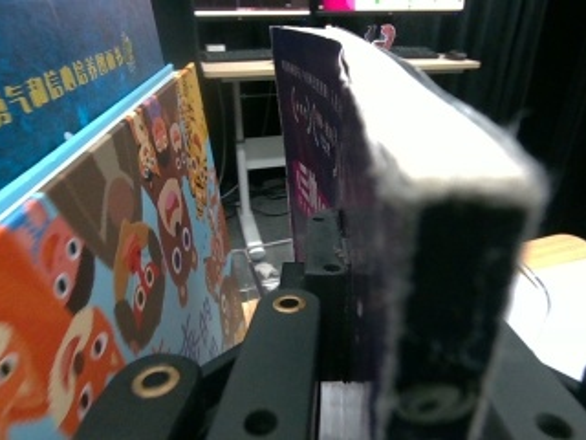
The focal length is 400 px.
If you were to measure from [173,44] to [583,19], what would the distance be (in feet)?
4.384

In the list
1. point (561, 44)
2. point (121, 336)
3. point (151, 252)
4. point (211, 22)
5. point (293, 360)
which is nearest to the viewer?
point (293, 360)

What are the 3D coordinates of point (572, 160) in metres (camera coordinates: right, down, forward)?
(0.972, -0.207, 1.322)

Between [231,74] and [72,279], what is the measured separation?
4.284ft

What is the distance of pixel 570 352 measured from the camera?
36.4 cm

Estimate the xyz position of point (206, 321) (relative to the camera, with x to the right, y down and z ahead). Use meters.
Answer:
(-0.046, 0.054, 0.212)

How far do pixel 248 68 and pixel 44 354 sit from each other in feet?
4.457

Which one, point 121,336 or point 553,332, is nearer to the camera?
point 121,336

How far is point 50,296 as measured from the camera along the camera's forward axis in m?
0.088

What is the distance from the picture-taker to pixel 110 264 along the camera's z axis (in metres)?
0.115

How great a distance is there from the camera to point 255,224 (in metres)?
1.829

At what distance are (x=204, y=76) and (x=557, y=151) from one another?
1.242 metres

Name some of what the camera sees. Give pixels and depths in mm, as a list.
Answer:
- cartoon-covered picture book (108, 248): 115 mm

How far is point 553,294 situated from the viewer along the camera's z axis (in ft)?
1.432

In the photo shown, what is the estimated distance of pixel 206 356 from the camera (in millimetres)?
206

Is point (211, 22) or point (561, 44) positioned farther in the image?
point (211, 22)

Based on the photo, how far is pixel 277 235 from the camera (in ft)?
5.948

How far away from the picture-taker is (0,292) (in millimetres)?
75
